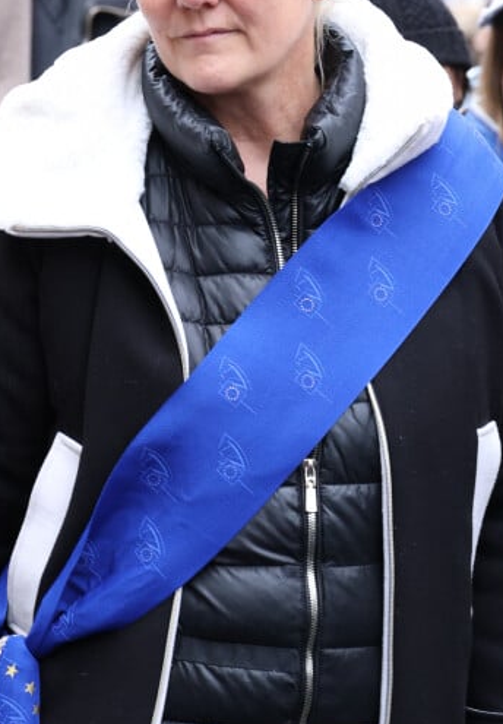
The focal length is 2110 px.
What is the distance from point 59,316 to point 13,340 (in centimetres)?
8

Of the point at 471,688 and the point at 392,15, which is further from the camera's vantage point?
the point at 392,15

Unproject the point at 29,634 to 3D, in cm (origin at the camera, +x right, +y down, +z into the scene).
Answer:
(-29, 36, 281)

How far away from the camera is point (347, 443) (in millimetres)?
2739

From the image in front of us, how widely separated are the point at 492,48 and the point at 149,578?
1.76 metres

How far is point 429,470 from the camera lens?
2770 millimetres

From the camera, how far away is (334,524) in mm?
2711

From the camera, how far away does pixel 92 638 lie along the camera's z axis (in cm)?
275

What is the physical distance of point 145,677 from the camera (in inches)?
106

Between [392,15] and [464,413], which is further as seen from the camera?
[392,15]

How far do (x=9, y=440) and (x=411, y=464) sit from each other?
550 millimetres

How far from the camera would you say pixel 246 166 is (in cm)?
286

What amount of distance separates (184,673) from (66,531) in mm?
248

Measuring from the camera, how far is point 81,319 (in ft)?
9.09

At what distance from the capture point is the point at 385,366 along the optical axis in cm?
278

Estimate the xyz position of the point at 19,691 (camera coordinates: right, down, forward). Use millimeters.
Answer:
(-305, 433, 2785)

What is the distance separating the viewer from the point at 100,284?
2.76 metres

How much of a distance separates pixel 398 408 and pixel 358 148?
1.17ft

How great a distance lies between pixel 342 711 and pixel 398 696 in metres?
0.08

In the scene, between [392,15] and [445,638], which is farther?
[392,15]

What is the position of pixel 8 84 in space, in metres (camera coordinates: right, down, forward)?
(-0.55, -0.62, 4.71)
